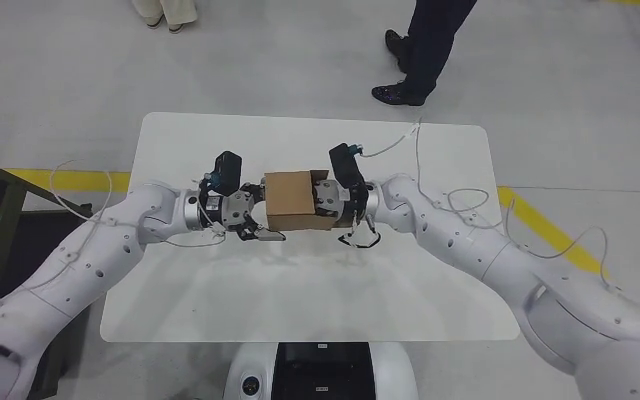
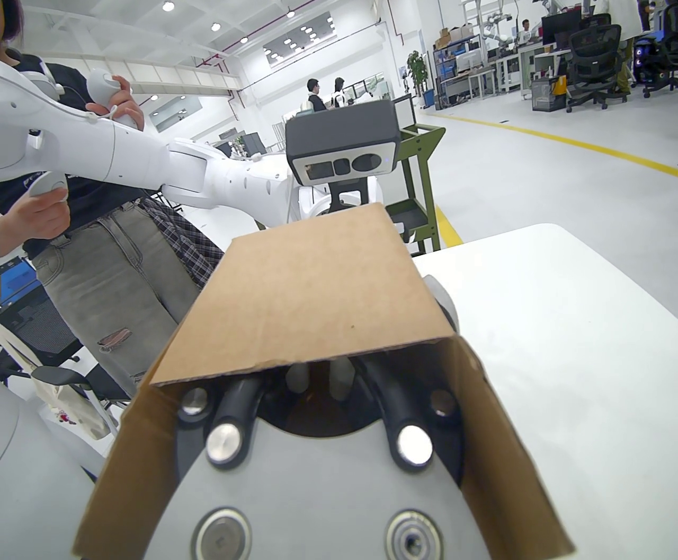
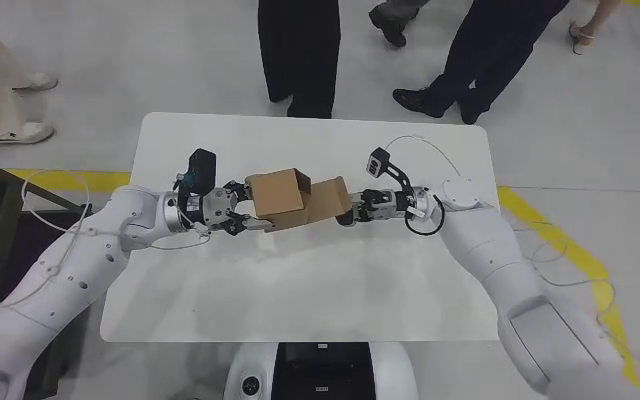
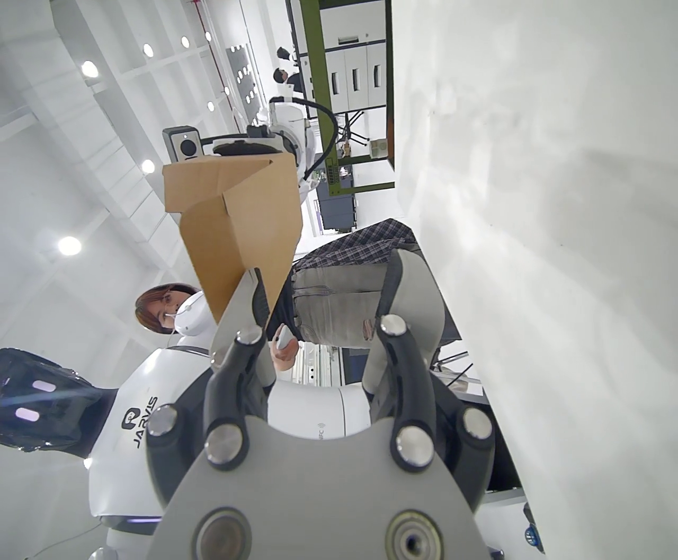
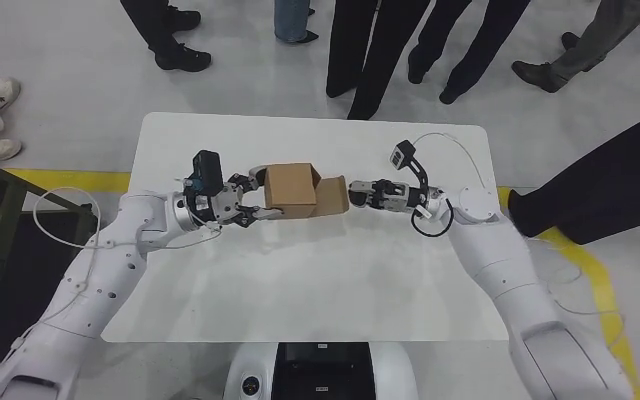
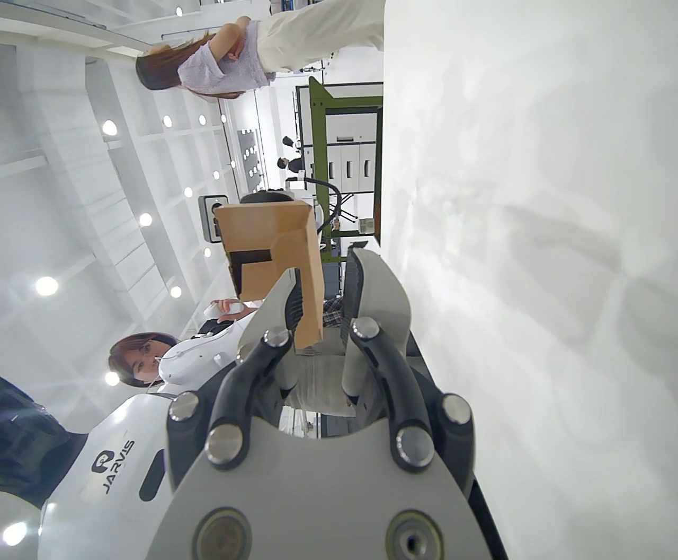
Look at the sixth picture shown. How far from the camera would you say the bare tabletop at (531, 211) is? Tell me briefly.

0.19m, roughly.

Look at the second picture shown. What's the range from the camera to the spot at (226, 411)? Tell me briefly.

Roughly 0.06m.

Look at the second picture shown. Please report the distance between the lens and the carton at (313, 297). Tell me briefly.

About 0.08m from the camera.

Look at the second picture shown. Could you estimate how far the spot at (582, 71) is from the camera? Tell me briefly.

The spot at (582, 71) sits about 2.25m away.

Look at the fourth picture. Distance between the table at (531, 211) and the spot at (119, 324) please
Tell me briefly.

My estimate is 5.07m.

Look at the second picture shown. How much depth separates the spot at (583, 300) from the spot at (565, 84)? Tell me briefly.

by 2.10m

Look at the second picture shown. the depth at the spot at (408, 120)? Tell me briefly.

Somewhere near 1.39m.

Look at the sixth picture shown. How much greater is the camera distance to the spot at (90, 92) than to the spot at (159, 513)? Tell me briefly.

3.64m behind.

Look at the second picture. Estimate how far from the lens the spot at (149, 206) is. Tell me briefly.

It's roughly 0.62m from the lens.

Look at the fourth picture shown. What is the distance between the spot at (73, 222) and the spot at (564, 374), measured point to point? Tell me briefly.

It's about 5.09m.

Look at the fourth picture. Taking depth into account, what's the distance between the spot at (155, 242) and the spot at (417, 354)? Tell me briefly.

They're about 5.44m apart.

